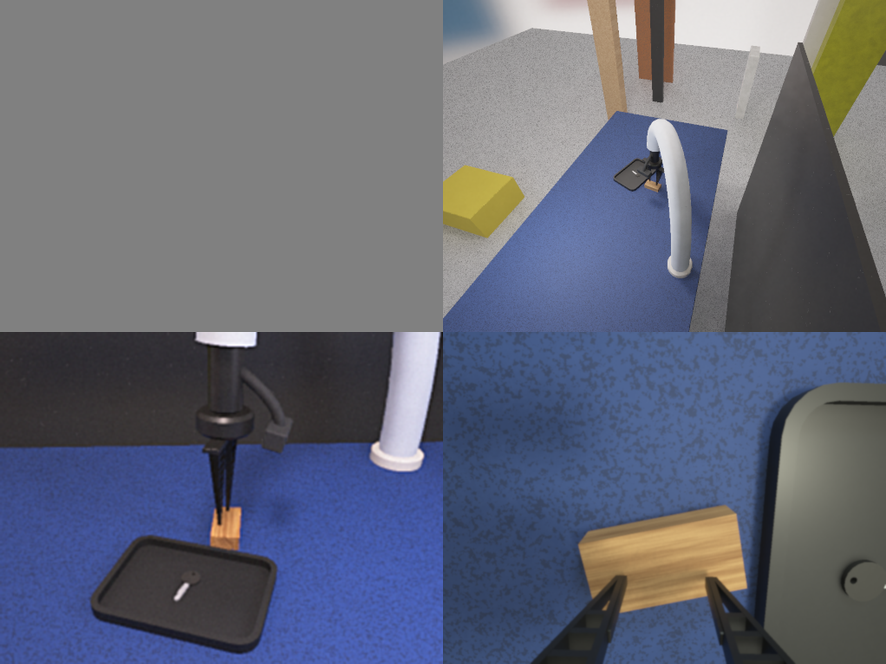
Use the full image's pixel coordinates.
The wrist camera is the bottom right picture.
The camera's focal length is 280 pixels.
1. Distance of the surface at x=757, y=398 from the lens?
roughly 134 millimeters
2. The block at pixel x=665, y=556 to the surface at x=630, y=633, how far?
roughly 60 millimeters
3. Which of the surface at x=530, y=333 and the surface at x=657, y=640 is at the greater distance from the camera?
the surface at x=657, y=640
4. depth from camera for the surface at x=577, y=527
roughly 143 millimeters
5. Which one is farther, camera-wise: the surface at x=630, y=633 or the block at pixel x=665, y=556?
the surface at x=630, y=633
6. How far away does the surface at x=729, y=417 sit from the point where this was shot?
roughly 136 millimeters
